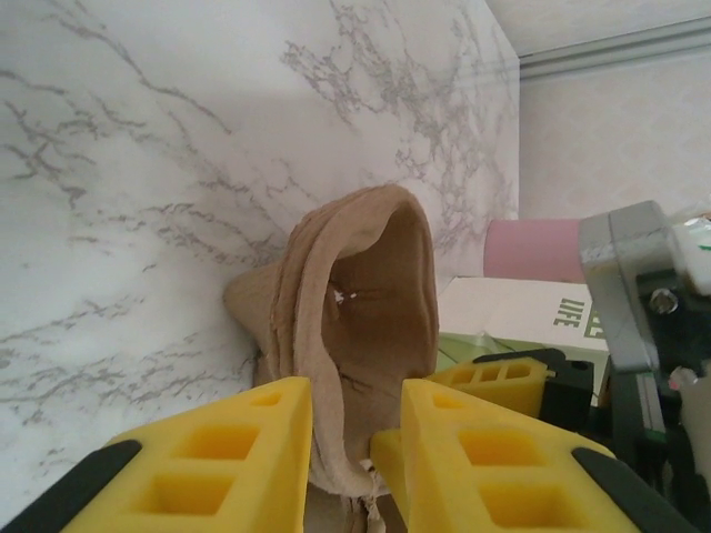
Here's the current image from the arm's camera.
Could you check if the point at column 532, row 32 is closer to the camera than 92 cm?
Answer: yes
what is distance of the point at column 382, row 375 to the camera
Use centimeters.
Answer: About 20.0 cm from the camera.
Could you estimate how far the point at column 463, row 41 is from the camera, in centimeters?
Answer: About 40.8 cm.
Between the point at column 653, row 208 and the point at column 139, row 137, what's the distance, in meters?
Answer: Just about 0.156 m.
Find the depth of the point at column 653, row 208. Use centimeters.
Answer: 12.7 cm.
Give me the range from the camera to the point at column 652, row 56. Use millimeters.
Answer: It's roughly 618 mm from the lens.
